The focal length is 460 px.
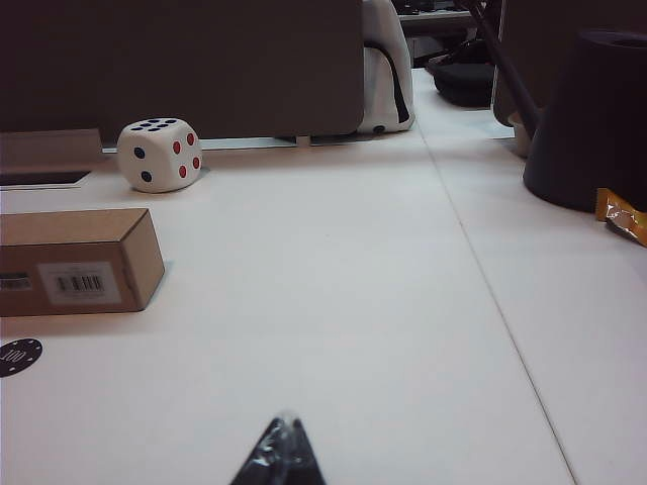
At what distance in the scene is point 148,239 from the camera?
15.85 inches

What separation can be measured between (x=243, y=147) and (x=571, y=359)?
613mm

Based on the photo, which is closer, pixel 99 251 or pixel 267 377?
pixel 267 377

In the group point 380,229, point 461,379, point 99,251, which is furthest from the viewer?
point 380,229

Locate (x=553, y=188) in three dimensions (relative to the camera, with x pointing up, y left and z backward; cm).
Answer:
(5.9, -25.2, -52.0)

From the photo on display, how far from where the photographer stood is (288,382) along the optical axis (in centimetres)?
30.8

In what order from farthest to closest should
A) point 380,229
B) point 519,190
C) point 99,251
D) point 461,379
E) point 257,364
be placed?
point 519,190 → point 380,229 → point 99,251 → point 257,364 → point 461,379

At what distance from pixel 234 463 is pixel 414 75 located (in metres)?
1.204

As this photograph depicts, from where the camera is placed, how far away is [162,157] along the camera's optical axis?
0.587m

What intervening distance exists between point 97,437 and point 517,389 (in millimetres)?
260

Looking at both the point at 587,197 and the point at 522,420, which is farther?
the point at 587,197

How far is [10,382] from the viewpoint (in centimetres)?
32.2

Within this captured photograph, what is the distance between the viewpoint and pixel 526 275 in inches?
15.89

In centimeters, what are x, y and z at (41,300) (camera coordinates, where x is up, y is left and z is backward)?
(-4.9, 23.8, -38.2)

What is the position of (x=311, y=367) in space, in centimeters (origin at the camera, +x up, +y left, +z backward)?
(-8.8, 1.2, -32.0)

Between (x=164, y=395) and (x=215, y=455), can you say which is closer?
(x=215, y=455)

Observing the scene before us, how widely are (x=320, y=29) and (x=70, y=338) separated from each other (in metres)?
0.520

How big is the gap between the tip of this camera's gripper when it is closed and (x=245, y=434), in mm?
199

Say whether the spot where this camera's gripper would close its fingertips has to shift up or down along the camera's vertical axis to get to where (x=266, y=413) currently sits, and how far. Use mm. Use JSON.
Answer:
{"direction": "down", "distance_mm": 70}

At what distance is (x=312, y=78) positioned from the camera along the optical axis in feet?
2.285

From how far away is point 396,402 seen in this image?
28.9cm

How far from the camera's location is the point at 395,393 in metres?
0.296

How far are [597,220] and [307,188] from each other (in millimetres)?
337

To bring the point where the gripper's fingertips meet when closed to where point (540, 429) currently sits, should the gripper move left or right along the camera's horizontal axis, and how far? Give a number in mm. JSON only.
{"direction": "right", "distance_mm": 131}

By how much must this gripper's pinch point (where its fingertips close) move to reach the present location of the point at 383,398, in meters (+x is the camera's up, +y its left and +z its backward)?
(-0.063, -0.043, -0.196)

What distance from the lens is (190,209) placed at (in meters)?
0.565

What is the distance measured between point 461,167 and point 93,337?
500 mm
